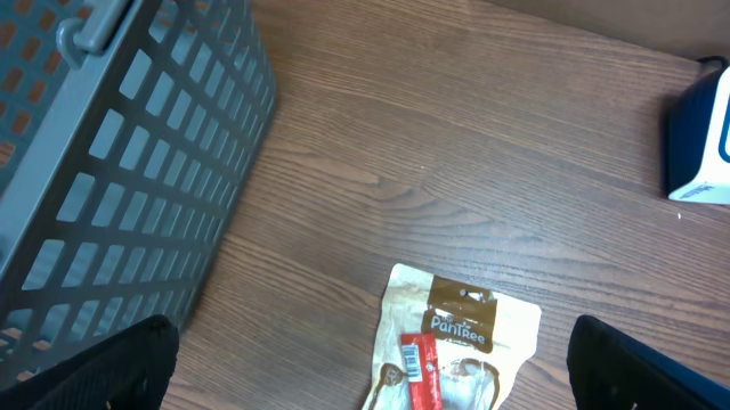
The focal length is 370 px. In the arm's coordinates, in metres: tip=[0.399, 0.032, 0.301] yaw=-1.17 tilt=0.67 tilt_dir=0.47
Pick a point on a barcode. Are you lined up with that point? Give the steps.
Barcode: pixel (412, 358)
Where the gripper would land if lowered vertically: (380, 297)
Gap right in the image ≈ 0.030 m
Gap up in the image ≈ -0.056 m
Image right, in the arm's axes = (cos(yaw), sin(yaw)) = (cos(-1.17), sin(-1.17)) = (0.390, -0.921)
Image up, in the arm's axes = (-sin(yaw), cos(yaw)) = (0.921, 0.390)
Move = gap right · image right + gap up · image up = 0.030 · (0.390, -0.921) + (-0.056) · (0.921, 0.390) = (-0.040, -0.049) m
Target = tip + move = (0.399, 0.032) + (-0.040, -0.049) = (0.359, -0.017) m
Distance to move = √((-0.040)² + (-0.049)²) = 0.063 m
Lined up (within 0.02 m)? 0.063 ≥ 0.02, so no
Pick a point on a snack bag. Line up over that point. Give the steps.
Snack bag: pixel (457, 329)
Where the gripper would land if lowered vertically: (380, 297)
Gap right in the image ≈ 0.076 m
Gap up in the image ≈ -0.030 m
Image right, in the arm's axes = (cos(yaw), sin(yaw)) = (cos(-1.17), sin(-1.17)) = (0.390, -0.921)
Image up, in the arm's axes = (-sin(yaw), cos(yaw)) = (0.921, 0.390)
Move = gap right · image right + gap up · image up = 0.076 · (0.390, -0.921) + (-0.030) · (0.921, 0.390) = (0.002, -0.082) m
Target = tip + move = (0.399, 0.032) + (0.002, -0.082) = (0.401, -0.050) m
Distance to move = √(0.002² + (-0.082)²) = 0.082 m
Lined up already (within 0.02 m)? 0.082 ≥ 0.02, so no
